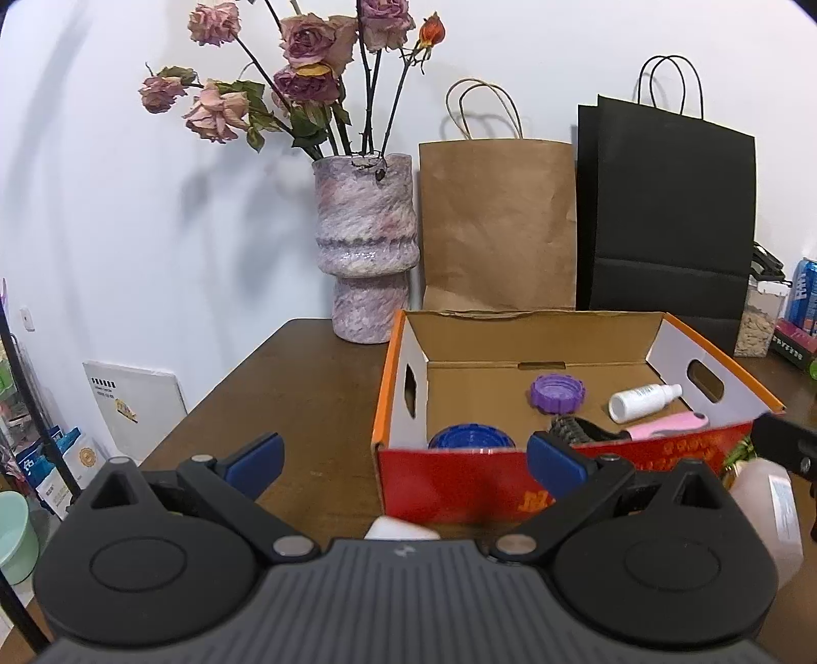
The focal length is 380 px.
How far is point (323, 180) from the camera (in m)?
0.420
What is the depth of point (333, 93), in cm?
32.8
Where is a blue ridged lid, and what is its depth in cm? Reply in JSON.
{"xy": [471, 438], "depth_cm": 28.8}
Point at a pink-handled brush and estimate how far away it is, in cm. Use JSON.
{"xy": [659, 427], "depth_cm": 26.8}
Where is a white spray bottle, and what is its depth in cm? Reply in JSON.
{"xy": [645, 402], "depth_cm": 30.6}
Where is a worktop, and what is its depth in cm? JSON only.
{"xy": [286, 409], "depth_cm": 36.8}
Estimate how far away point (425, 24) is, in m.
0.244
